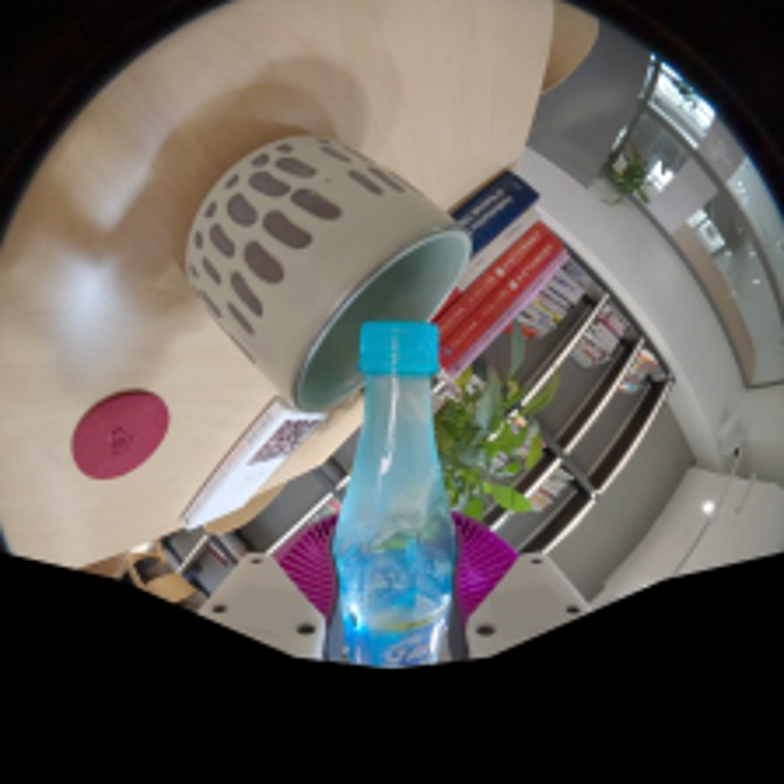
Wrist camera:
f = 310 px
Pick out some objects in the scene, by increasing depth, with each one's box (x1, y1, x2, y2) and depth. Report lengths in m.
- beige ceramic pot: [186, 136, 469, 410]; 0.071 m
- dark blue book: [452, 172, 539, 256]; 0.270 m
- red book: [438, 220, 553, 343]; 0.287 m
- red book: [441, 231, 564, 371]; 0.292 m
- bookshelf: [476, 248, 676, 553]; 1.849 m

